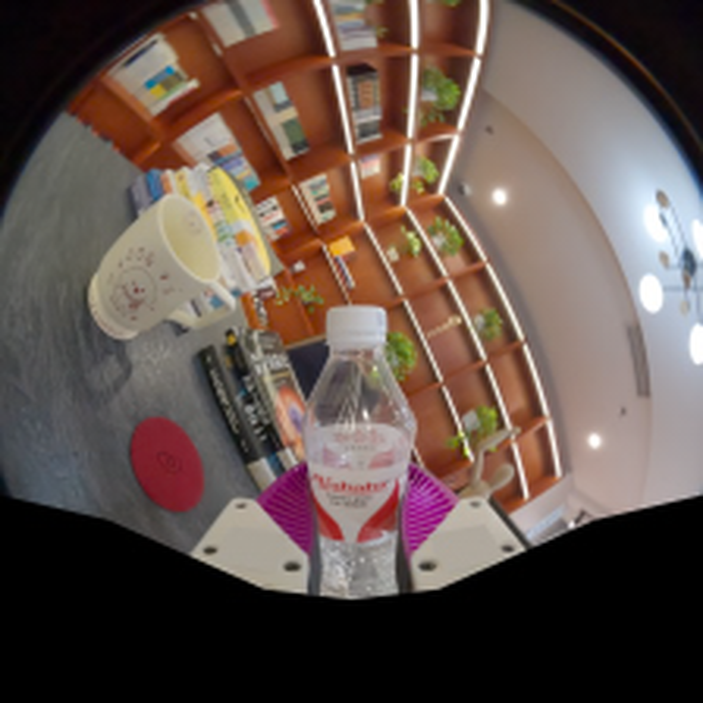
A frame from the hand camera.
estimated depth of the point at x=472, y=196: 208 cm
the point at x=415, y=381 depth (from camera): 230 cm
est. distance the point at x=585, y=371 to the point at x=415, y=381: 150 cm
